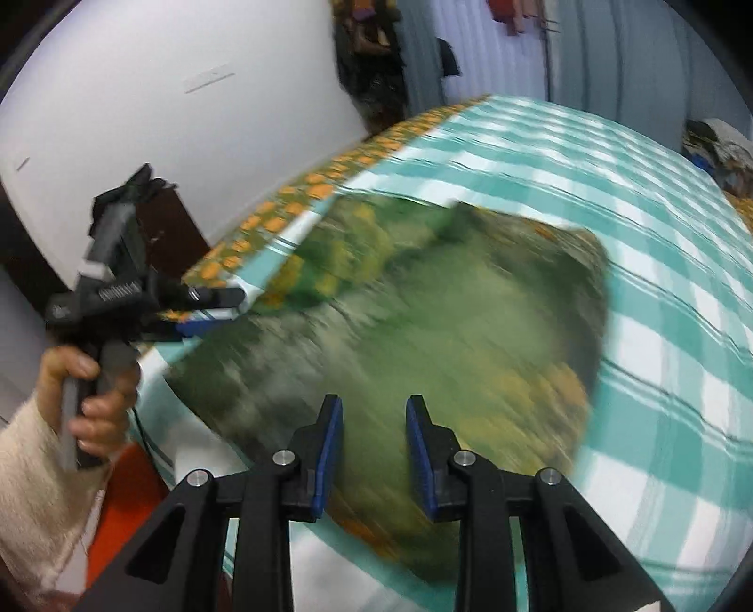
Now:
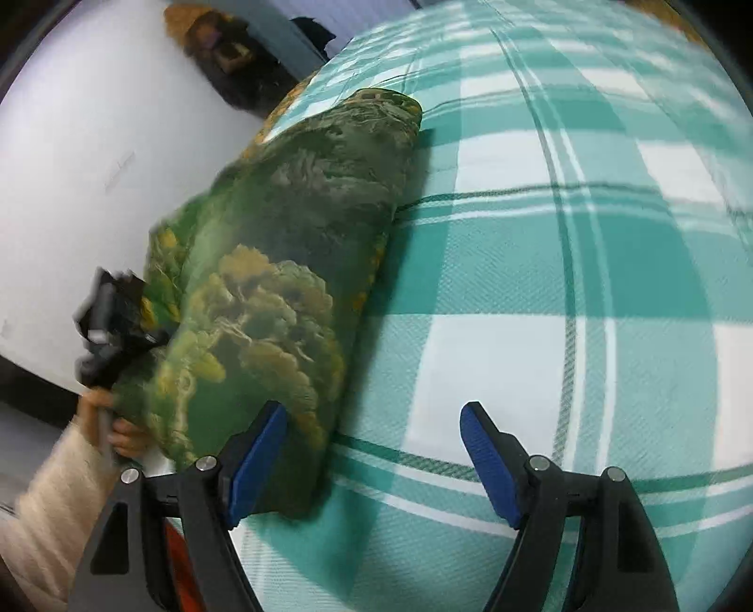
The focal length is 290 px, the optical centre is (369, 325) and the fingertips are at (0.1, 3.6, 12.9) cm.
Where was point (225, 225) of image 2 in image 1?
[541, 320]
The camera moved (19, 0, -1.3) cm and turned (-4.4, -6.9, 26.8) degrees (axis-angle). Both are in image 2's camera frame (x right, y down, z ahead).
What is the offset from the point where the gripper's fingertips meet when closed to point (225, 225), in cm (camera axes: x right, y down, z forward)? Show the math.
Match in image 1: (541, 320)
Lens distortion: too large to triangulate
Depth by eye ~ 15.7 cm
Right of the camera ~ -9.0 cm
Down from the camera ~ -6.2 cm
Offset = (right, down, depth) - fingertips = (-9.0, -6.2, 15.7) - (0.1, 3.6, 12.9) = (-9.1, -9.8, 2.8) cm
If I closed now, would that point be between the fingertips? no
